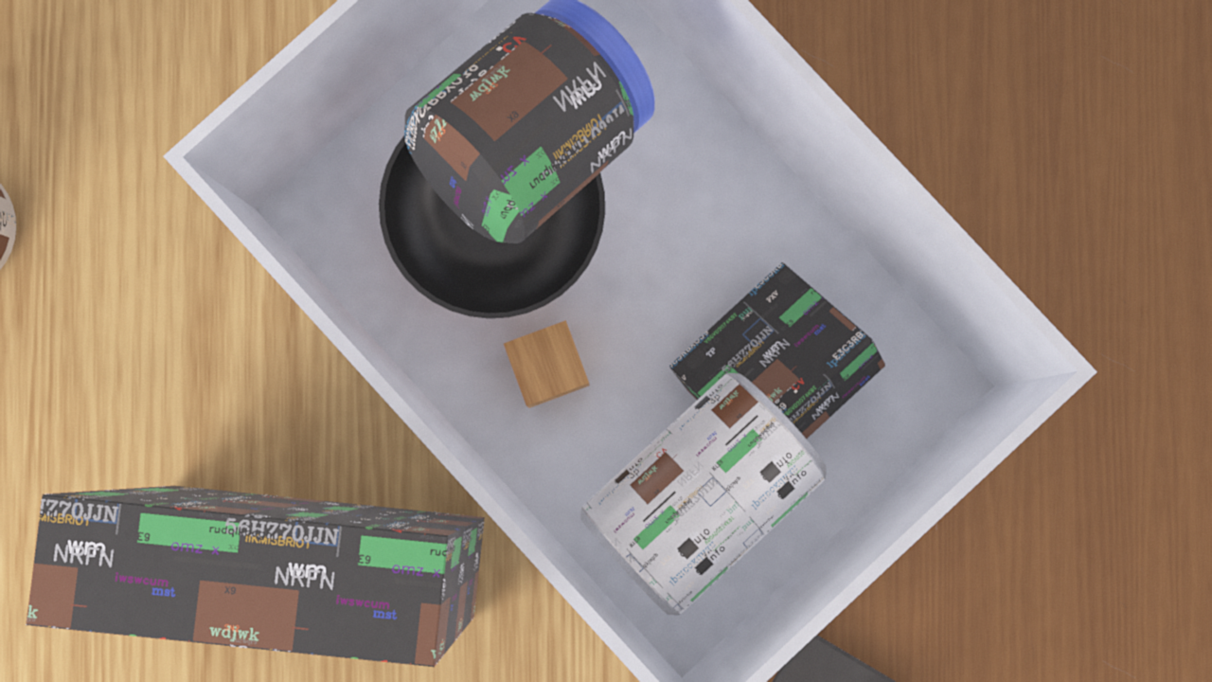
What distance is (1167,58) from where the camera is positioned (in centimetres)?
96.9

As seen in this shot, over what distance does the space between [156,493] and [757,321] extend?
33.7cm

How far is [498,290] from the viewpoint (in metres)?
0.880

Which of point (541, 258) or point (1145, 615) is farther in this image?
point (1145, 615)

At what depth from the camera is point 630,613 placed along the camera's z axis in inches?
37.00

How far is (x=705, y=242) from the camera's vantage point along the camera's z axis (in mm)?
955

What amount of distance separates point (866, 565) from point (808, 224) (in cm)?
24.7

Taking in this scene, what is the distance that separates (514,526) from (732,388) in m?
0.132

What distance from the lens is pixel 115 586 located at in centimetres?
72.0

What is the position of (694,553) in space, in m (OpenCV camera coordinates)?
(0.044, 0.105, 0.805)

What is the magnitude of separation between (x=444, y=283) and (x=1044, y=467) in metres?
0.365

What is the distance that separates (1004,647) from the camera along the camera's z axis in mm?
944

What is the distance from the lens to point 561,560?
846 mm

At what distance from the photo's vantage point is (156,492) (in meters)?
0.847

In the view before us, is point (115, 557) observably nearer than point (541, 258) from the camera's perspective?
Yes

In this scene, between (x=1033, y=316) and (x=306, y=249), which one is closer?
(x=1033, y=316)

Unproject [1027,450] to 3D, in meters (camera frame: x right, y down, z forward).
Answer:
(0.246, 0.064, 0.952)
